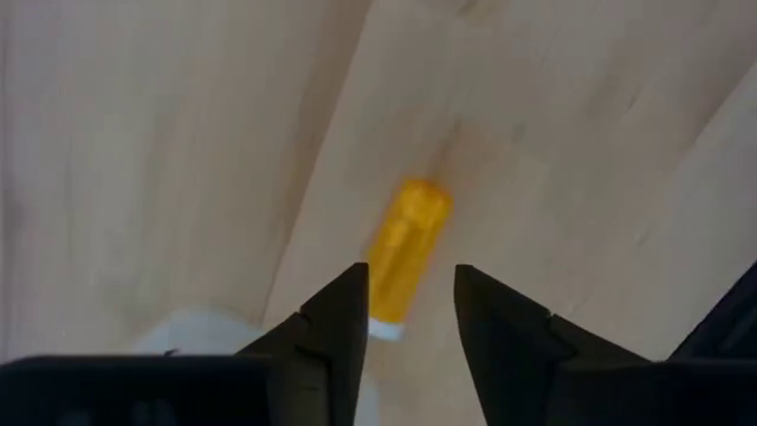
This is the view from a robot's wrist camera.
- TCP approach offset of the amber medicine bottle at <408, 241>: 59 millimetres
